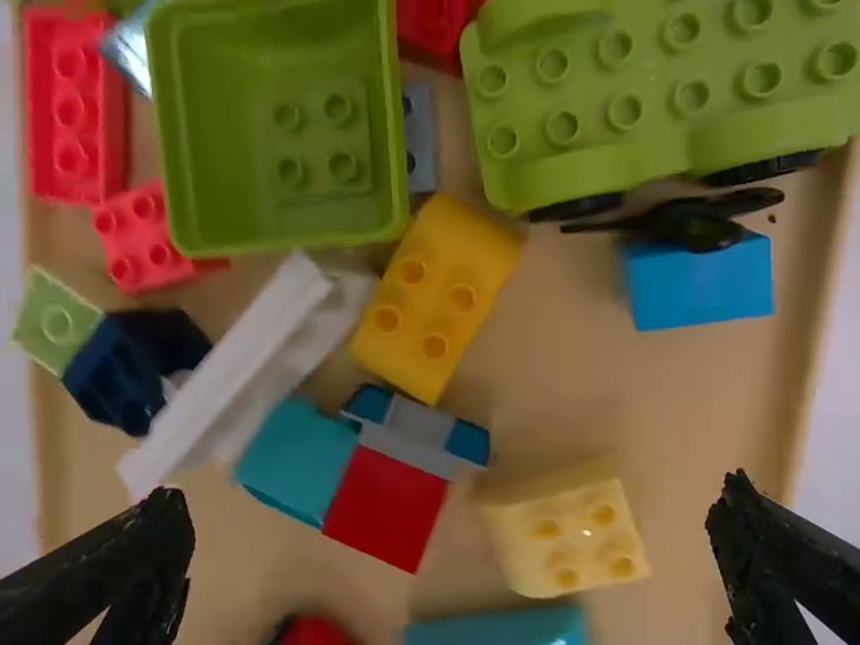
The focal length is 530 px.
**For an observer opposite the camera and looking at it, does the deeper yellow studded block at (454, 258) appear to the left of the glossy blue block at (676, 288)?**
no

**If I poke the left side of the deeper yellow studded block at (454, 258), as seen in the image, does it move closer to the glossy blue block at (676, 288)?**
yes

